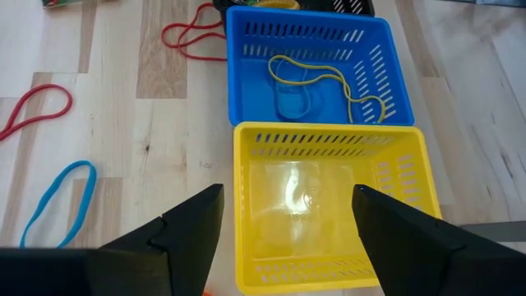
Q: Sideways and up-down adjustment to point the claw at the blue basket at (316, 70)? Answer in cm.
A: 4.7 to the right and 3.4 up
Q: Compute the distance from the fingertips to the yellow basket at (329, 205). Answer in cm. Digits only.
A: 14.6
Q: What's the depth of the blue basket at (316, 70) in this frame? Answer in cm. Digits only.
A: 28.7
